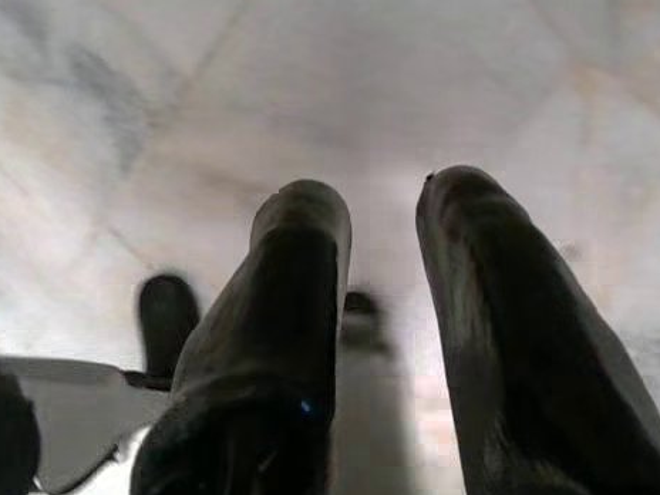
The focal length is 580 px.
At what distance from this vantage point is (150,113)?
655mm

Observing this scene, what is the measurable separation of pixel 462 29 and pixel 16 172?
0.52 meters

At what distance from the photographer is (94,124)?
663mm

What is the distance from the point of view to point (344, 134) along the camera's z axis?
0.63 m

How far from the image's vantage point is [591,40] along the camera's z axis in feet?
1.98

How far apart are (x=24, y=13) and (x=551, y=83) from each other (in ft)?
1.89

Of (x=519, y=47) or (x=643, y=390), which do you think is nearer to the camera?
(x=643, y=390)

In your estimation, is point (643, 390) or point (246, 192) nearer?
point (643, 390)

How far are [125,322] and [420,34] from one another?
0.45 metres

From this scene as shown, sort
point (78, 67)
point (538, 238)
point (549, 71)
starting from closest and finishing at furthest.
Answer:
1. point (538, 238)
2. point (549, 71)
3. point (78, 67)

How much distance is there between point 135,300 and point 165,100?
224 mm

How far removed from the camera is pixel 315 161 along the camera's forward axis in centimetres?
63.5

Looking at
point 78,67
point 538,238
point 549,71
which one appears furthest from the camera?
point 78,67

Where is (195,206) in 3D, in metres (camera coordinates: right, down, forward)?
(-0.148, -0.044, 0.653)

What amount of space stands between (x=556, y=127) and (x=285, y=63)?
299 mm

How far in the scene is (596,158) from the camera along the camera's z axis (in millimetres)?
612

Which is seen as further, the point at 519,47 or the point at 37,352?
the point at 37,352

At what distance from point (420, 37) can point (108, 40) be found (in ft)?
1.11

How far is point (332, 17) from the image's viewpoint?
628mm

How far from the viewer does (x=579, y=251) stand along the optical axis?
0.62 meters

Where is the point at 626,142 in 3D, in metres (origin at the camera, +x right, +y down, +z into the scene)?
(0.317, -0.112, 0.608)

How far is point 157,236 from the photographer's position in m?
0.66

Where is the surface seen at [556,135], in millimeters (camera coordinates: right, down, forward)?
(242, -120, 613)
